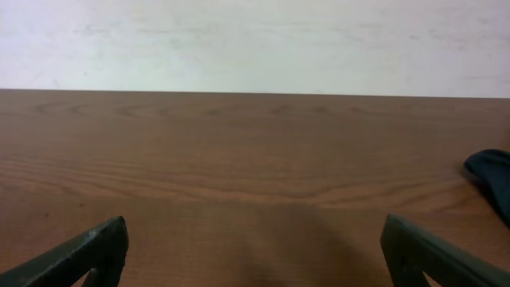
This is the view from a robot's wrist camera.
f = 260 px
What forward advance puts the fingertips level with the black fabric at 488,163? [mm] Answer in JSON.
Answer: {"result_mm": 212}
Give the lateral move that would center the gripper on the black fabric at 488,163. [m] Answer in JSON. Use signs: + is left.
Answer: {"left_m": -0.294}
